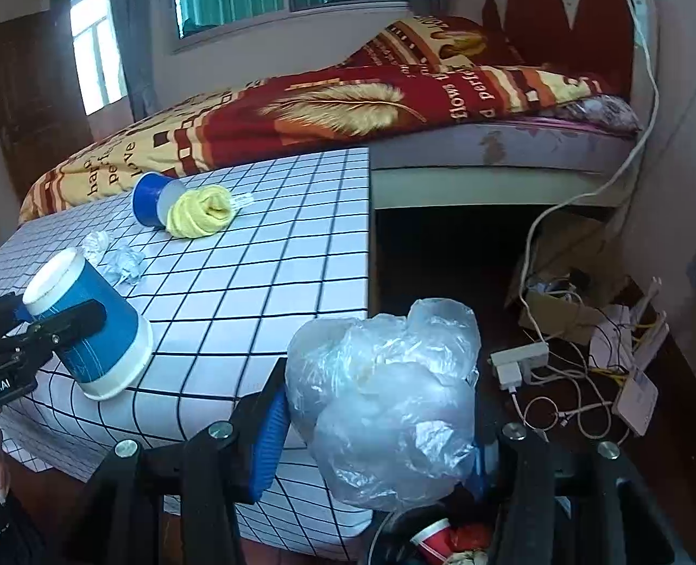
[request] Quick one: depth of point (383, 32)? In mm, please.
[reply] 1399 millimeters.
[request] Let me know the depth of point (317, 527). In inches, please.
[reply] 11.3 inches.
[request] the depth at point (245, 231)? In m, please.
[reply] 0.382 meters.
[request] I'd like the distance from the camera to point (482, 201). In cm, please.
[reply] 71.8 centimeters.
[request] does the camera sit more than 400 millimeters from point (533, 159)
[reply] Yes.
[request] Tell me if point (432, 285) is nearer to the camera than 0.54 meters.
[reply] No.
